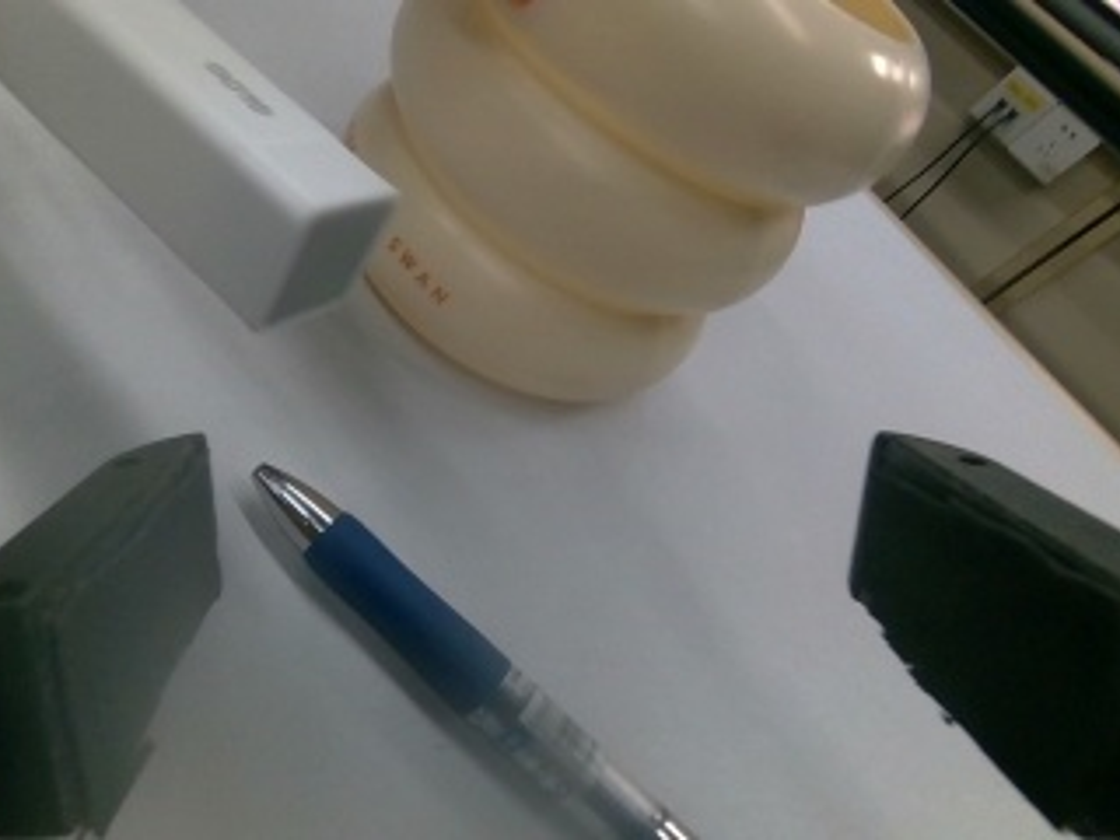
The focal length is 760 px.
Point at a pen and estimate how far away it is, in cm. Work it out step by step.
Pixel: (435, 638)
Edge pixels: (437, 694), (488, 641)
Size in the image = sqrt((488 - 437)**2 + (694 - 641)**2) = 74 px
True size ~ 1.2 cm
Distance from the camera = focal length * true size / size in the image = 760 * 1.2 / 74 = 12.3 cm
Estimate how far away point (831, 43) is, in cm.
12.1
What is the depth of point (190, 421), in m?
0.136
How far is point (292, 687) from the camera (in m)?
0.118
